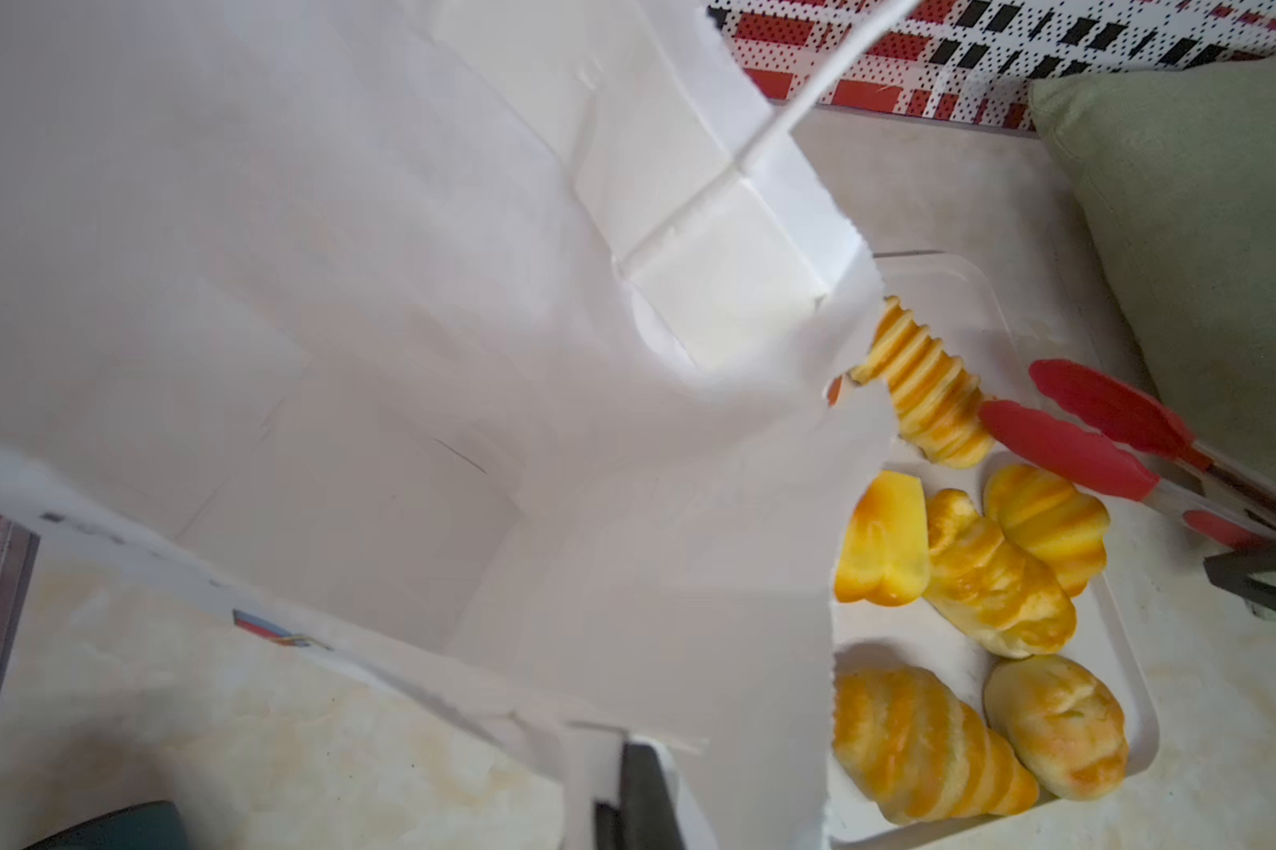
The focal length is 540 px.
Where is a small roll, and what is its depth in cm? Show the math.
Position in the image: (1055, 711)
Opposite edges: (1021, 761), (1102, 683)
Size in the image = √((1102 − 1021)² + (761 − 683)²) = 112 px
Physical size ≈ 6.9 cm
Distance from the camera = focal length × physical size ÷ size in the image = 540 × 6.9 ÷ 112 = 33.3 cm
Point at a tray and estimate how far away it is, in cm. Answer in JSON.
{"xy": [938, 284], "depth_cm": 46.0}
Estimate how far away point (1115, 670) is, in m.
0.38
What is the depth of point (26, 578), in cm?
29.9
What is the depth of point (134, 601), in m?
0.30
